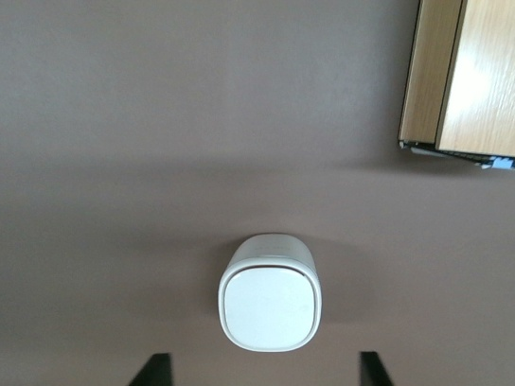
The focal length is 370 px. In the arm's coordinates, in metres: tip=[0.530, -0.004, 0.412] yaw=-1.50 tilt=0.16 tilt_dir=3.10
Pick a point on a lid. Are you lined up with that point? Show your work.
Lid: pixel (270, 307)
Going straight down, the gripper lands at: (290, 184)
Error right in the image ≈ -0.028 m
Error up in the image ≈ -0.136 m
Image right, in the arm's axes = (cos(yaw), sin(yaw)) = (cos(-1.50), sin(-1.50)) = (0.071, -0.997)
Image up, in the arm's axes = (-sin(yaw), cos(yaw)) = (0.997, 0.071)
Move = error right · image right + error up · image up = -0.028 · (0.071, -0.997) + (-0.136) · (0.997, 0.071) = (-0.138, 0.018) m
Target = tip + move = (0.530, -0.004) + (-0.138, 0.018) = (0.392, 0.014) m
Length of the move = √((-0.138)² + 0.018²) = 0.139 m
Lined up (within 0.02 m)? 0.139 ≥ 0.02, so no
